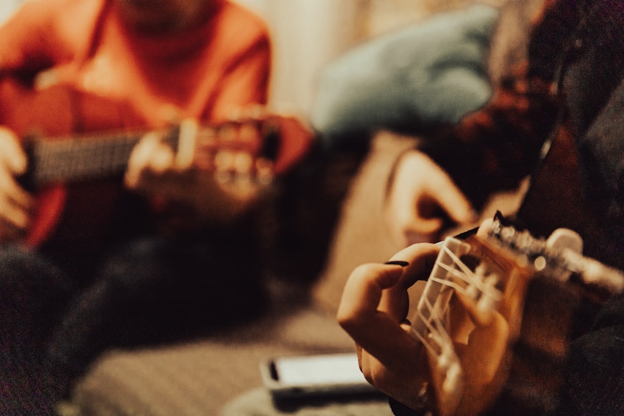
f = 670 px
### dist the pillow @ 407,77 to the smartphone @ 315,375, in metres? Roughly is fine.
approx. 0.65 m

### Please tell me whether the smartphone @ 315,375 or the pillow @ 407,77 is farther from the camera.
the pillow

